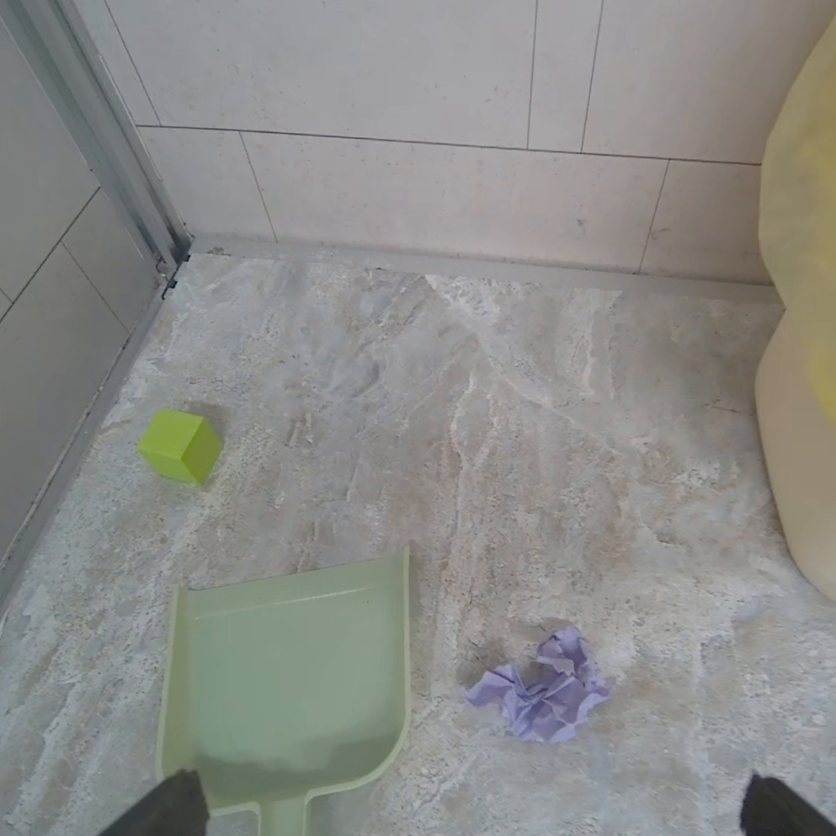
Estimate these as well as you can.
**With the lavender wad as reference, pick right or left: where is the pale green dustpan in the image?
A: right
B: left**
B

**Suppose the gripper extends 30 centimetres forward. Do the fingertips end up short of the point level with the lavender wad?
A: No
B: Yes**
A

